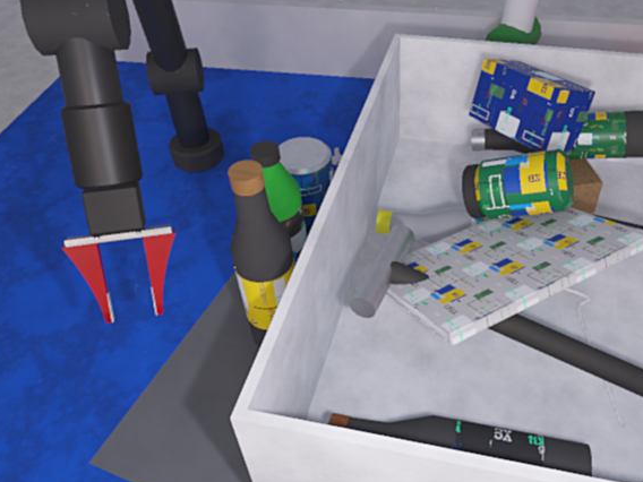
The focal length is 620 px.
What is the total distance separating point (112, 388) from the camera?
68.6 centimetres

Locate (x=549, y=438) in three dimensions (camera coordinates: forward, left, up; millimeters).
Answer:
(539, -201, -174)

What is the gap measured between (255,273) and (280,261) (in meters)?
0.026

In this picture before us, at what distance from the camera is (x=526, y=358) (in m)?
0.660

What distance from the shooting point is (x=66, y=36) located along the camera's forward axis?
1.641ft

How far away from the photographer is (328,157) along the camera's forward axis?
0.768 meters

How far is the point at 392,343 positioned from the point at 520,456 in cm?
20.2

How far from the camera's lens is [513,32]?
891mm

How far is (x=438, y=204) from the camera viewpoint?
2.779 ft

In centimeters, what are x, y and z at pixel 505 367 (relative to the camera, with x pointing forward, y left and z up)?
(65.5, -19.6, -13.5)

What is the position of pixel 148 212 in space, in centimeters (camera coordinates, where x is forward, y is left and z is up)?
(88.8, 23.7, 4.0)

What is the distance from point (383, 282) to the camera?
591mm

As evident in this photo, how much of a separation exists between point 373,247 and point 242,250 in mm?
243

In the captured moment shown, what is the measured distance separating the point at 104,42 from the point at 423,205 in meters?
0.474

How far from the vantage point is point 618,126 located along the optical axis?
74.3 centimetres

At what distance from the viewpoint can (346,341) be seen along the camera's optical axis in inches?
27.48
